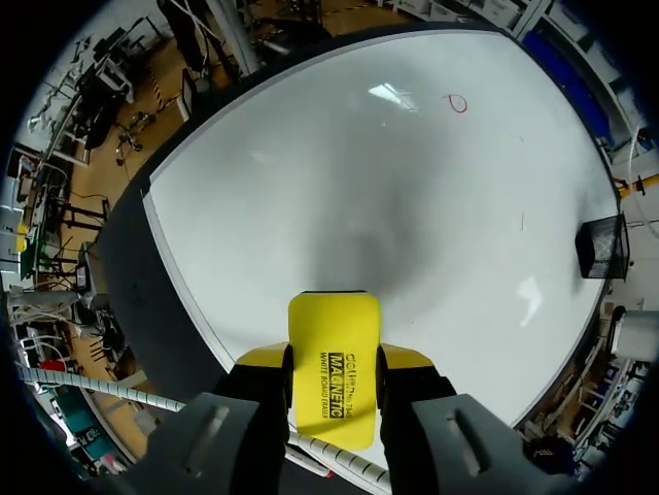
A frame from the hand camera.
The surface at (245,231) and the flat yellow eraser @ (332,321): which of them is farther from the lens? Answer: The surface at (245,231).
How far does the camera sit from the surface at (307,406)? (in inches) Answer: That's 3.6 in.
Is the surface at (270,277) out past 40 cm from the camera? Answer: no
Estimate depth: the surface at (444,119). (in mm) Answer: The depth is 184 mm.
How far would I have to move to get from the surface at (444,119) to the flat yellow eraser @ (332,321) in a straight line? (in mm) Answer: Roughly 233 mm.
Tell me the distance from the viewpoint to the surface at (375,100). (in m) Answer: Close to 0.188 m.
